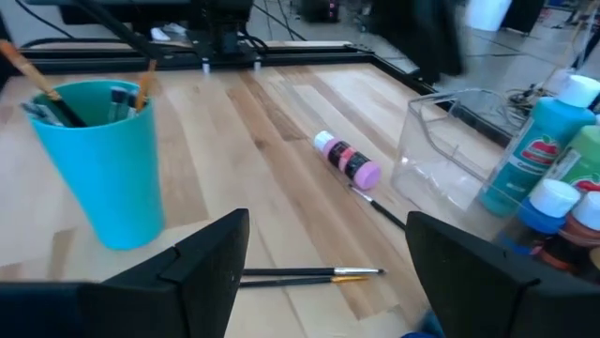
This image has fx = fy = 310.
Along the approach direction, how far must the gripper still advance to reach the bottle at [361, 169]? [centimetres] about 24.6cm
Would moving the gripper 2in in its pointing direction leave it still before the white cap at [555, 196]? yep
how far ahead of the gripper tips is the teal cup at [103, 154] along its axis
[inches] about 4.0in
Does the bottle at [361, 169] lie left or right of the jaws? right
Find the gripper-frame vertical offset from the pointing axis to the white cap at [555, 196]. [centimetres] down: 5.1cm
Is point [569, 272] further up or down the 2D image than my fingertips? down
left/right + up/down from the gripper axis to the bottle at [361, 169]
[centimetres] right: 6.2cm, then down: 7.1cm
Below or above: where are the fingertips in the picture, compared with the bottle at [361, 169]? below
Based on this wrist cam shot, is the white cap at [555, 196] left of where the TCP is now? nope
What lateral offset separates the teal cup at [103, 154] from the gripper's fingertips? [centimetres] left: 14.5cm
